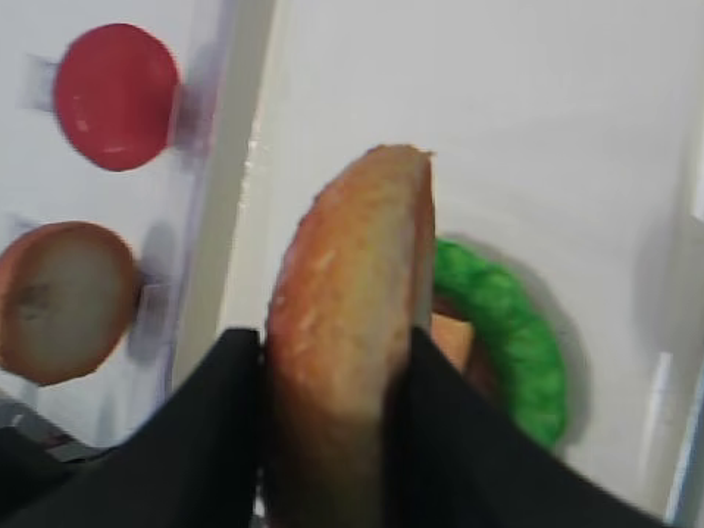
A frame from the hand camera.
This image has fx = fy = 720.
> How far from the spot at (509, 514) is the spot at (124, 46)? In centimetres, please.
~36.4 cm
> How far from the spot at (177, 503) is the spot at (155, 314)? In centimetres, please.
~38.1 cm
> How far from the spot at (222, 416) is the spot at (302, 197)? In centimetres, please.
~30.3 cm
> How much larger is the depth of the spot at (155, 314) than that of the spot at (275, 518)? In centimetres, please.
~32.5 cm
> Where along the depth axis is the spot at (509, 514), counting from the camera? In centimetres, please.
~6.8 cm
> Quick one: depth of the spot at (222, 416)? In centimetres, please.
~8.9 cm
